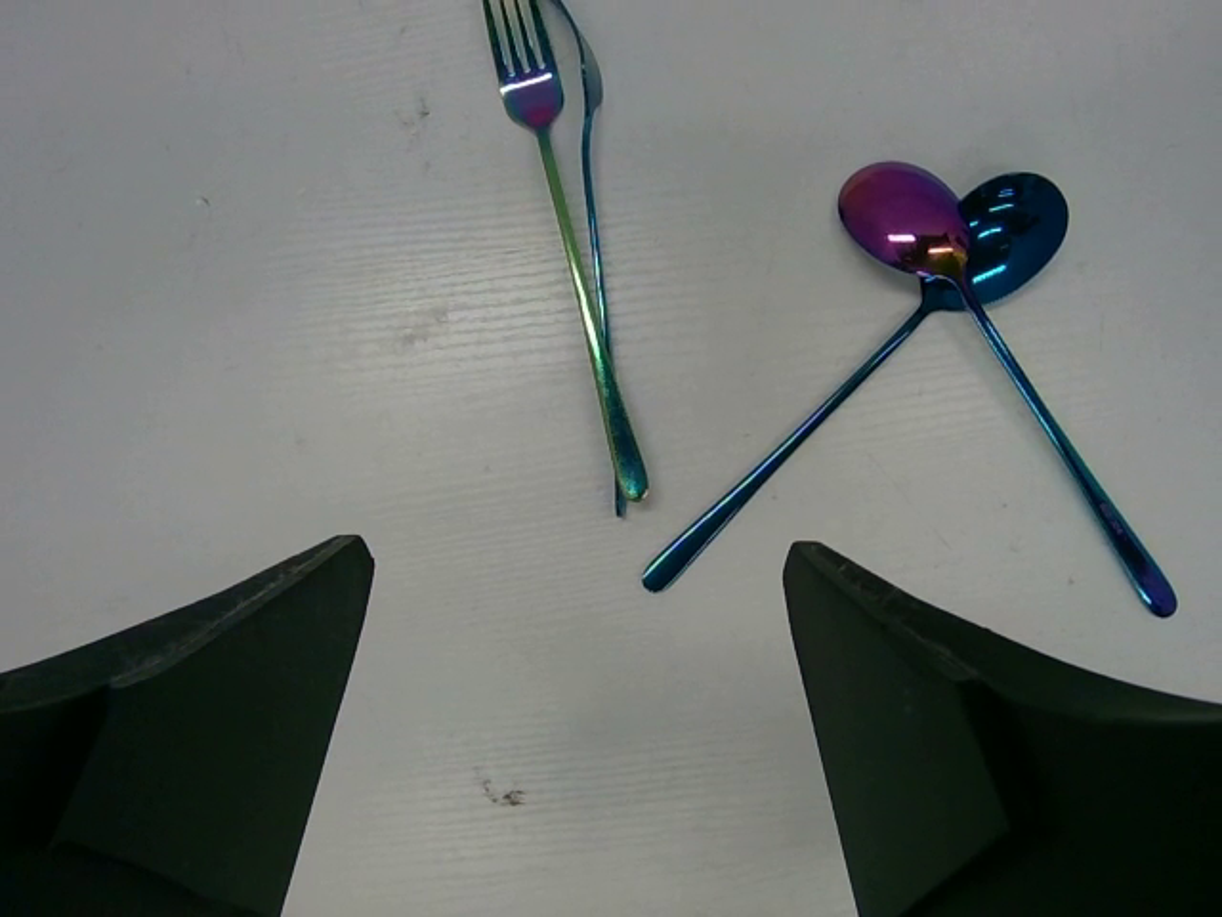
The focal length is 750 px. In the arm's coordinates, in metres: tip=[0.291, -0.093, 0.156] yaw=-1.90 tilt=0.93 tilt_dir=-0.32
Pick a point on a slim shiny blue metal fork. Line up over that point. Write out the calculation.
Slim shiny blue metal fork: at (531, 94)
Going straight down, the gripper lands at: (595, 531)
Gap right in the picture ≈ -0.024 m
Gap up in the picture ≈ 0.169 m
Picture right, in the arm's axes = (cos(yaw), sin(yaw)) = (cos(-1.90), sin(-1.90)) = (-0.323, -0.946)
Picture up, in the arm's axes = (-sin(yaw), cos(yaw)) = (0.946, -0.323)
Move = gap right × picture right + gap up × picture up = -0.024 × (-0.323, -0.946) + 0.169 × (0.946, -0.323) = (0.168, -0.032) m
Goal = tip + move = (0.291, -0.093) + (0.168, -0.032) = (0.459, -0.125) m
Distance to move = √(0.168² + (-0.032)²) = 0.171 m
Lined up before the move (within 0.02 m)? 0.171 ≥ 0.02, so no
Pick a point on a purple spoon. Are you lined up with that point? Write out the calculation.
Purple spoon: at (898, 209)
Going straight down, the gripper lands at: (595, 531)
Gap right in the picture ≈ 0.113 m
Gap up in the picture ≈ 0.119 m
Picture right, in the arm's axes = (cos(yaw), sin(yaw)) = (cos(-1.90), sin(-1.90)) = (-0.323, -0.946)
Picture up, in the arm's axes = (-sin(yaw), cos(yaw)) = (0.946, -0.323)
Move = gap right × picture right + gap up × picture up = 0.113 × (-0.323, -0.946) + 0.119 × (0.946, -0.323) = (0.076, -0.145) m
Goal = tip + move = (0.291, -0.093) + (0.076, -0.145) = (0.367, -0.238) m
Distance to move = √(0.076² + (-0.145)²) = 0.164 m
Lined up (within 0.02 m)? 0.164 ≥ 0.02, so no
